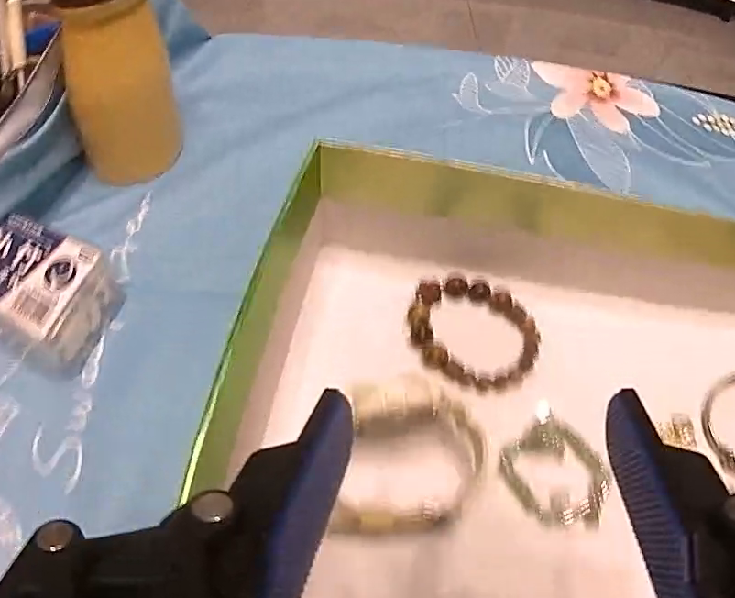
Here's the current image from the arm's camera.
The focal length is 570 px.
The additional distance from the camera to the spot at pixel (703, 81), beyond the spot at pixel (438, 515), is 109.0 cm.
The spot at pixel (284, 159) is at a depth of 34.7 cm.
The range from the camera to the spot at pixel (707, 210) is 33.9 cm.
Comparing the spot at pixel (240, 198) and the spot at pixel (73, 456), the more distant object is the spot at pixel (240, 198).
